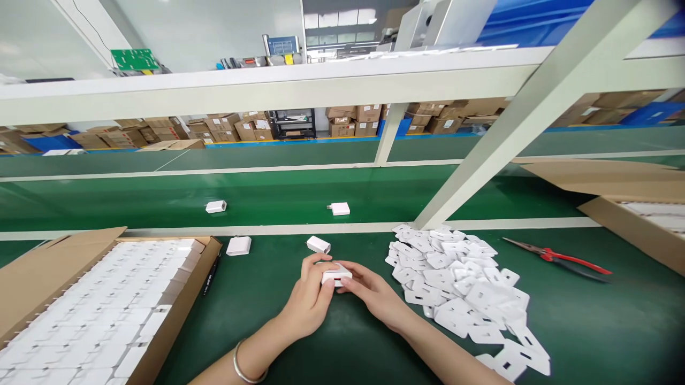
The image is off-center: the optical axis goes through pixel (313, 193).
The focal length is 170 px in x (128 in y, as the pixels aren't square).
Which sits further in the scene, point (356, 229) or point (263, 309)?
point (356, 229)

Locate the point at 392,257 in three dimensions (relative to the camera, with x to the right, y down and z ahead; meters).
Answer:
(0.192, 0.206, 0.412)

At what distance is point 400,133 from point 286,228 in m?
3.306

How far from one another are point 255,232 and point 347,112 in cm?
306.9

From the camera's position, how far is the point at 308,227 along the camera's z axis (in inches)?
19.84

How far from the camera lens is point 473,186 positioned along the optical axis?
0.326 meters

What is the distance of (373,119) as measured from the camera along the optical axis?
103.33 inches

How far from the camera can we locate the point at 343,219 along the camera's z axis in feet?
1.842

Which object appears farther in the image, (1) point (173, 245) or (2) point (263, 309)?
(1) point (173, 245)

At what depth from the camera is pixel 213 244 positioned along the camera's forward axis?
42.6 centimetres

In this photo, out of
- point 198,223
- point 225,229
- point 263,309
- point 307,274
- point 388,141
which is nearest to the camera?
point 307,274

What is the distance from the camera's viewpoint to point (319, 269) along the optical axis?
28.0 centimetres

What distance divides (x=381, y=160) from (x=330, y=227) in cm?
49.8

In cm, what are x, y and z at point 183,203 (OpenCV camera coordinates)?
(-49.1, 5.1, 64.2)

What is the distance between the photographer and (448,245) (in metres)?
0.413

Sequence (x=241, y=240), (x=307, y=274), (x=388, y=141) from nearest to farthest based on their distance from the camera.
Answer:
(x=307, y=274) → (x=241, y=240) → (x=388, y=141)

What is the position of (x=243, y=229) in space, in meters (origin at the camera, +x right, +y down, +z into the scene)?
(-0.213, 0.145, 0.522)

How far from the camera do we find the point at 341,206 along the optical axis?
0.559m

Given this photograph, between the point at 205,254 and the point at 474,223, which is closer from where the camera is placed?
the point at 205,254

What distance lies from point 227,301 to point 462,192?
1.881ft

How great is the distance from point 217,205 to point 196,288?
0.329 metres

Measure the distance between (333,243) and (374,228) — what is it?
131mm

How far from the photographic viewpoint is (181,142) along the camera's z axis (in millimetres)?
1419
